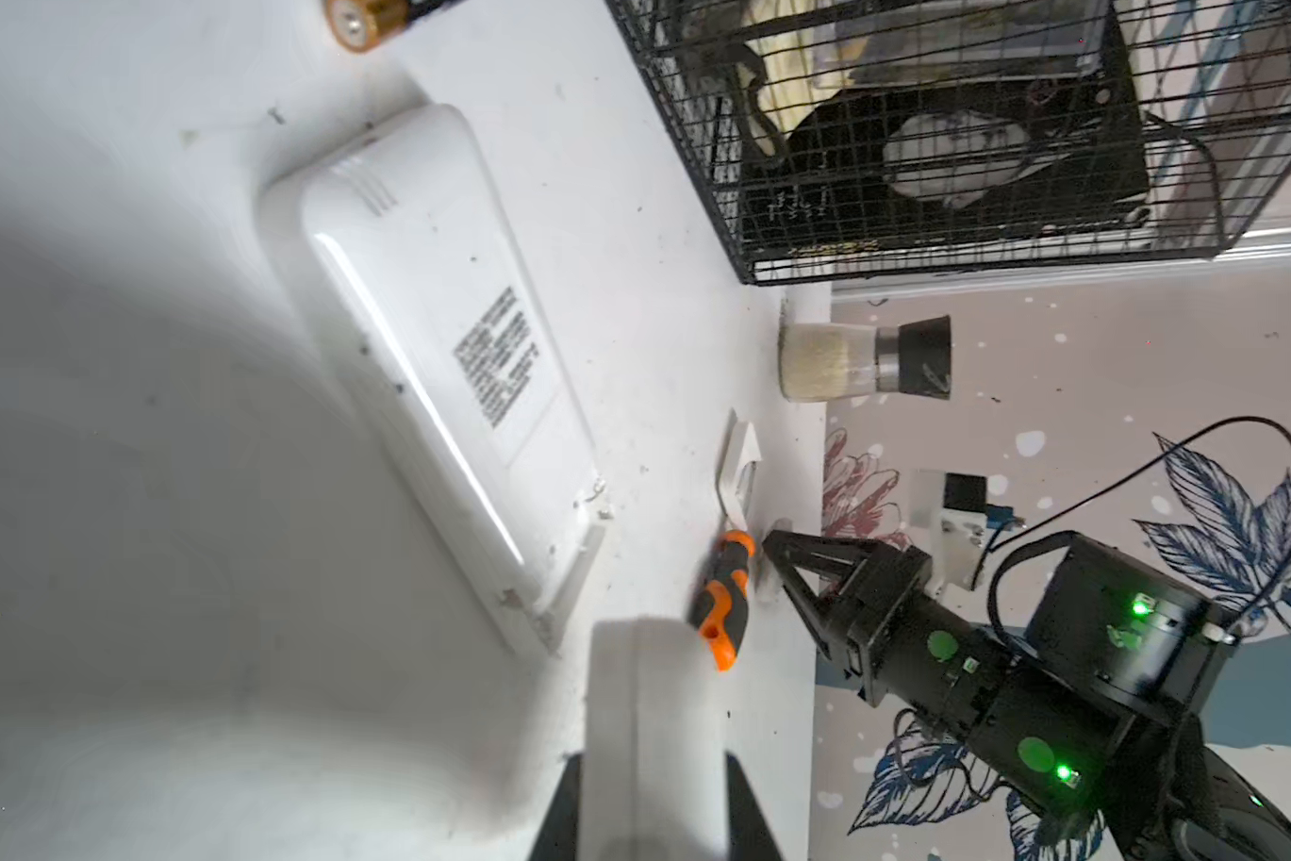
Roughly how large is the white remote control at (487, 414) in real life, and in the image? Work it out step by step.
Actual size: about 12.4 cm
Opposite edges: (344, 144), (580, 587)
Apparent size = sqrt((580 - 344)^2 + (587 - 144)^2) = 502 px
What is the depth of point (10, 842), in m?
0.079
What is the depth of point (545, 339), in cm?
16.3
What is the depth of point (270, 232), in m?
0.107
